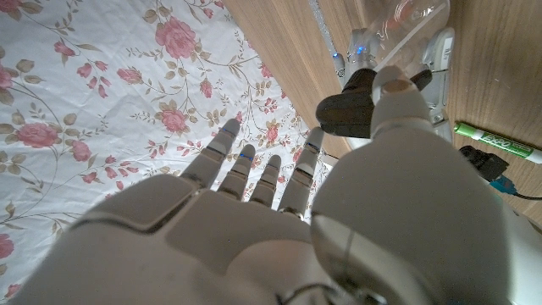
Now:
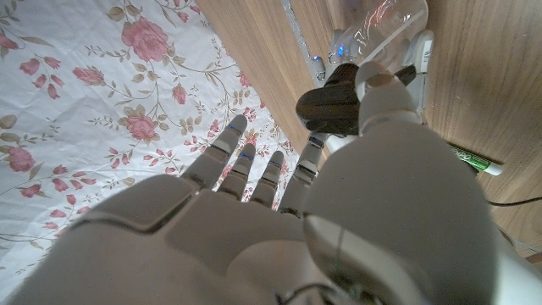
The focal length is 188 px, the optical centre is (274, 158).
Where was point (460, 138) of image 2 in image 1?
[498, 124]
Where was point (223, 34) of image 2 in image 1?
[245, 26]
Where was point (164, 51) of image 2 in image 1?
[192, 47]
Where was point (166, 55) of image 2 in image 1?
[194, 51]
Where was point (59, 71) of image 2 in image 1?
[106, 73]
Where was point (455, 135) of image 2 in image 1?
[492, 120]
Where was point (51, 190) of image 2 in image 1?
[104, 177]
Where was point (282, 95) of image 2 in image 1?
[303, 84]
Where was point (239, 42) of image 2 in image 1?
[261, 34]
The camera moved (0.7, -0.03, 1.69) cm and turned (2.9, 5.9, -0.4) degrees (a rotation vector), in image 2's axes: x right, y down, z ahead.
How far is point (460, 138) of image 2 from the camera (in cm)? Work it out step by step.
Same point in image 1: (498, 124)
Lens distortion: small
Without the rotation = (498, 124) rotated by (-2.9, -5.9, 0.4) degrees = (455, 138)
Shift in x = 455 - 460 = -5 px, too small to triangulate
Depth by eye: about 33.2 cm
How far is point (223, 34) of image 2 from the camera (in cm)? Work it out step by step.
Same point in image 1: (245, 26)
Lens distortion: small, but non-square pixels can throw off triangulation
Depth by eye: about 48.2 cm
